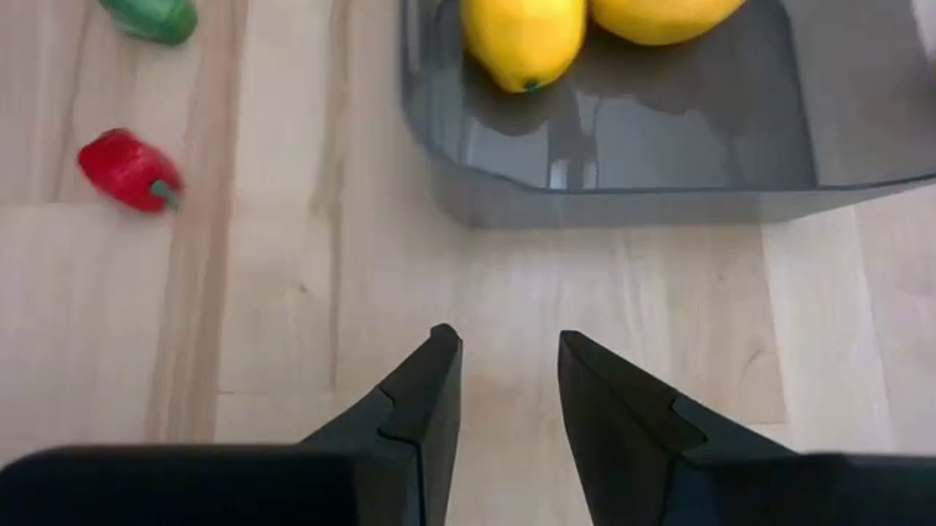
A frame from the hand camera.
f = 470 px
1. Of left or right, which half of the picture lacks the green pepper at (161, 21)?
right
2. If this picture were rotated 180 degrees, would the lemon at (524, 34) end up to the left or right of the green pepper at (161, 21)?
left
